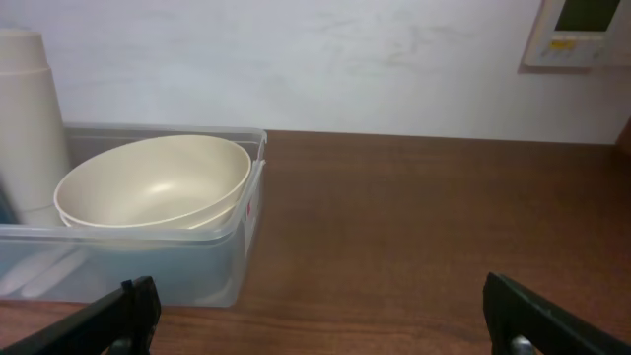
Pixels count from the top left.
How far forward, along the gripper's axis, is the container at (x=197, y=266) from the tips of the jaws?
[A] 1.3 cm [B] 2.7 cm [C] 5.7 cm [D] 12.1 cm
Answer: [D]
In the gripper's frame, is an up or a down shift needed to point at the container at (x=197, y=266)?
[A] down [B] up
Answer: [A]
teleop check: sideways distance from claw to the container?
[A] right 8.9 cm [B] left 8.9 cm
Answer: [B]
